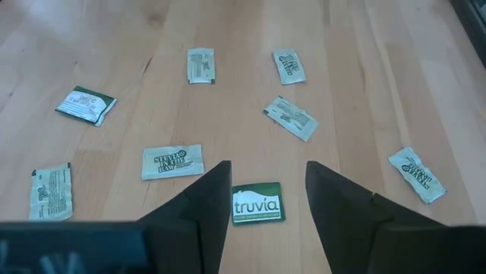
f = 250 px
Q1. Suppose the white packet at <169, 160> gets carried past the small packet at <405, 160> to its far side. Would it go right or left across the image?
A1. right

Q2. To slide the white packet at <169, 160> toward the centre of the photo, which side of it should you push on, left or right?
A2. left

